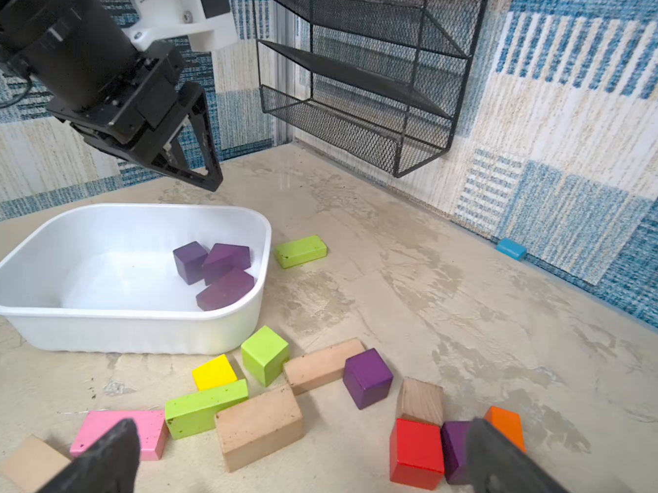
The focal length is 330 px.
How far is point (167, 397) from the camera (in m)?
0.281
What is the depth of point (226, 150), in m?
0.746
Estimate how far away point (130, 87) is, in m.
0.199
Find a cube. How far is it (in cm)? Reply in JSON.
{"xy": [368, 379], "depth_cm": 26.6}
